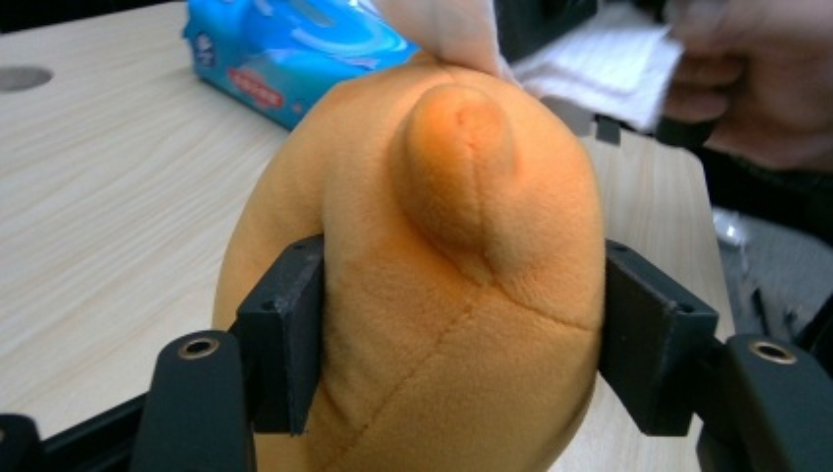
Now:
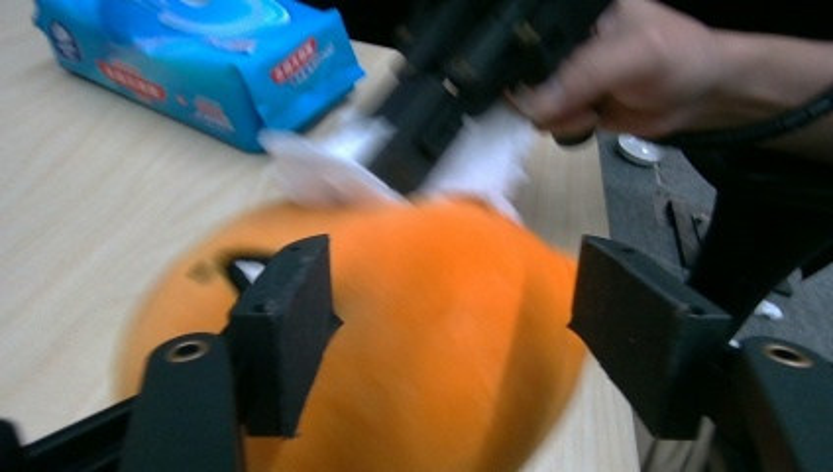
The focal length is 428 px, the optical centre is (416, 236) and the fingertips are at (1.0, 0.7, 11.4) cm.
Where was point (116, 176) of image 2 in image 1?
[226, 172]
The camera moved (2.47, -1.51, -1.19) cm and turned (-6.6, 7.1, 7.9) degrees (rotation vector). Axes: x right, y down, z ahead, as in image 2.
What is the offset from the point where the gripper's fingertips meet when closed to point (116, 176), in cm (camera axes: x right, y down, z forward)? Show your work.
In image 1: (226, 172)
Lens distortion: small
With the camera's turn undone = (226, 172) rotated by (6.6, -7.1, -7.9) degrees = (142, 148)
Parallax in y = 148 - 176 = -28 px
Pixels from centre = 148 - 236 = -88 px
Depth = (focal length * move down - pixels from centre * move ahead) / parallax = (428 * (-1.51) - (-88) * (-1.19)) / (-28) = (-646.28 - 104.72) / (-28) = -751 / (-28) = 26.8 cm
Right of the camera: about -19.0 cm
Down from the camera: about -3.8 cm
From the fingertips = (right, down, depth) - fingertips = (-19.0, -3.8, 26.8) - (1.0, 0.7, 11.4) = (-20.0, -4.5, 15.4) cm
If I closed now, would that point be between the fingertips? no
